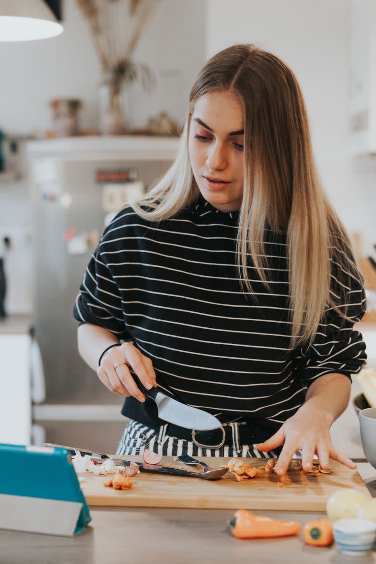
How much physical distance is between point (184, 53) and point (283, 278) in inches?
103

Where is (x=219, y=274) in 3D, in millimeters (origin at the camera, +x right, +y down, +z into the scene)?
(56, -14, 1169)

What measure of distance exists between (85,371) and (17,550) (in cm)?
238

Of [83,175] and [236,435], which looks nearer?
[236,435]

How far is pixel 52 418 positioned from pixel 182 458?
2.26m

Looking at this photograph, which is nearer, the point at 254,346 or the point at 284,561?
the point at 284,561

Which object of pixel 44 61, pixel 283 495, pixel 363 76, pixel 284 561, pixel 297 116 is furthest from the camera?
pixel 44 61

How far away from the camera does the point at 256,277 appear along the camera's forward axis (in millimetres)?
1160

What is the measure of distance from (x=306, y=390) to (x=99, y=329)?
401 millimetres

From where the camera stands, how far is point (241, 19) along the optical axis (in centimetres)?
272

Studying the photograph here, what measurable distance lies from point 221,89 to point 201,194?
226mm

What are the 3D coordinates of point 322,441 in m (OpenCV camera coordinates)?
(0.19, 0.23, 0.93)

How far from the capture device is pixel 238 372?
3.68 ft

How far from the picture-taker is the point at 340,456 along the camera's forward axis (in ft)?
3.01

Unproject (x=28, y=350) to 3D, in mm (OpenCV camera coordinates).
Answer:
(-731, 312, 2986)

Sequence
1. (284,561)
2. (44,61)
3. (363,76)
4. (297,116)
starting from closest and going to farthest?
(284,561), (297,116), (363,76), (44,61)

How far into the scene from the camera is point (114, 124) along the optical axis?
316 cm

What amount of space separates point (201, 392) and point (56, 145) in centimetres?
214

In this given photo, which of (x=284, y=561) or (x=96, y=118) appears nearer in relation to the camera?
(x=284, y=561)

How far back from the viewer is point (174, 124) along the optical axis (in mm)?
3287

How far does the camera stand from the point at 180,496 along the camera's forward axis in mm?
845

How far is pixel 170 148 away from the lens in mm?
3006

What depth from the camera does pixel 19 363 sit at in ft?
9.78
